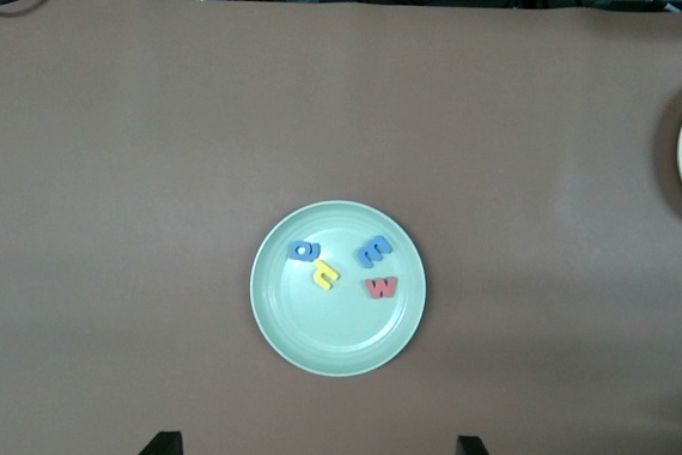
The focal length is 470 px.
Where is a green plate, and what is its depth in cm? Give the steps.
Pixel: (339, 331)
Edges: (250, 288), (425, 288)
Size in pixels = 425 − 250 = 175 px
Real size ≈ 20.0 cm
Depth = focal length × real size / size in pixels = 470 × 20.0 / 175 = 53.7 cm
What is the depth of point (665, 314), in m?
0.53
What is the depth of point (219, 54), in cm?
54.5
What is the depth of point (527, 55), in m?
0.53
